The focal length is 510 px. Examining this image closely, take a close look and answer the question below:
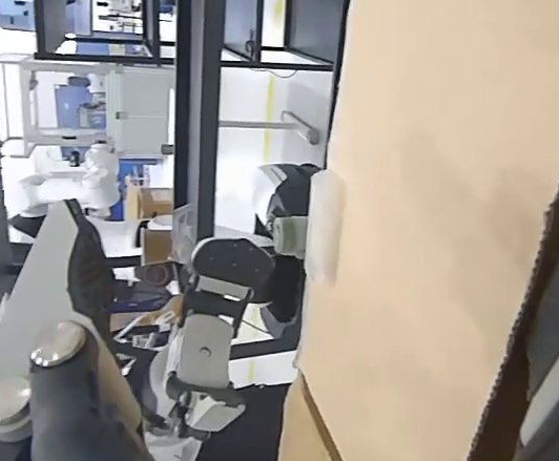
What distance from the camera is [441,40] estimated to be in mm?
135

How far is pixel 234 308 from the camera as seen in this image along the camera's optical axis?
0.412 metres

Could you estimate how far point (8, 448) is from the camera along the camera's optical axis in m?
0.086

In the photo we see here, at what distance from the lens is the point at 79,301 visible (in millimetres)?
100

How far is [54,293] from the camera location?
0.100m

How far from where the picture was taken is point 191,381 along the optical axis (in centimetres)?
37.9

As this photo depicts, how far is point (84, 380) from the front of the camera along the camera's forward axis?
83mm

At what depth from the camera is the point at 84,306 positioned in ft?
0.332

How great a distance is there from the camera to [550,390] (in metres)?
0.075

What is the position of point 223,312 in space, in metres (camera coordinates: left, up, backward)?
(0.041, -0.063, -0.411)
